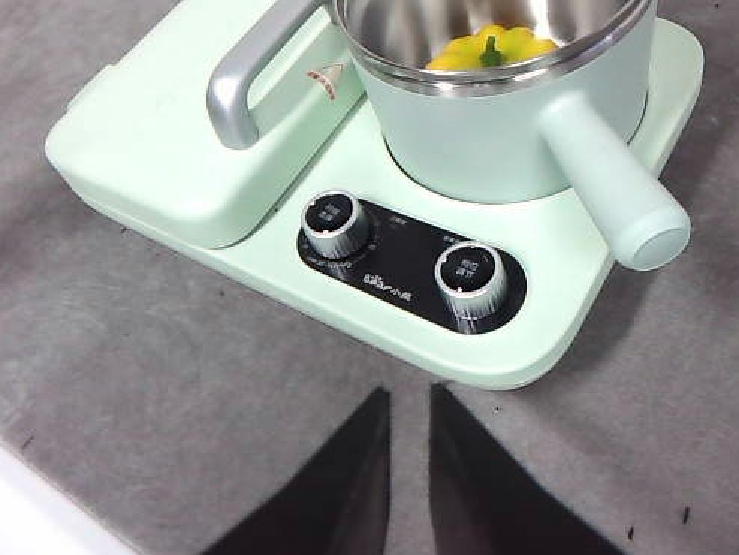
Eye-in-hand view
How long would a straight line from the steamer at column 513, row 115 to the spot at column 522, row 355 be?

11 cm

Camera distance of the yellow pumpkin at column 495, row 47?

34 cm

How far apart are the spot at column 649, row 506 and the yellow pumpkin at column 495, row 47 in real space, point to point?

23 cm

